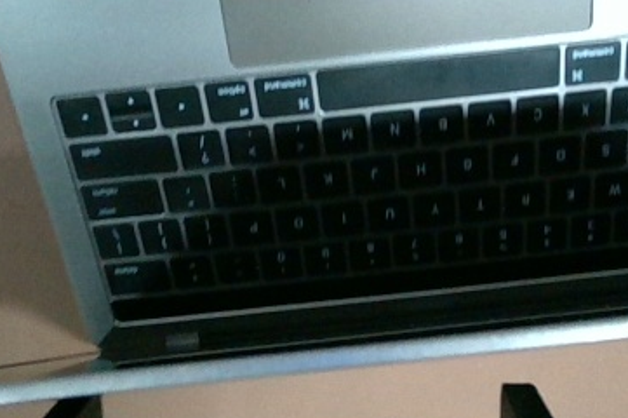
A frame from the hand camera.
Input: L/R offset to the silver-grey laptop from the tips (m)? Just the number. Positive means right.
Output: +0.038
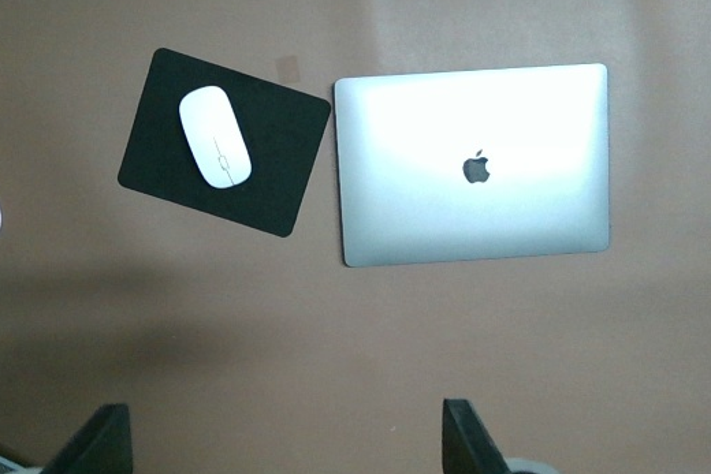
Input: L/R offset to the white mouse from the tips (m)? Just the number. Positive means right.
Output: -0.106
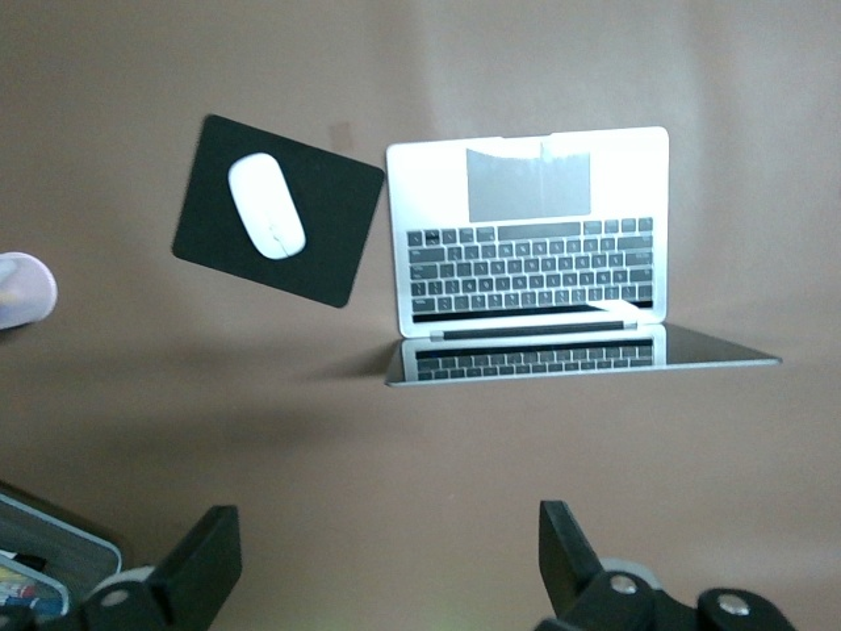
Input: L/R offset to the white mouse from the tips (m)? Just the number. Count right as positive.
Output: -0.160
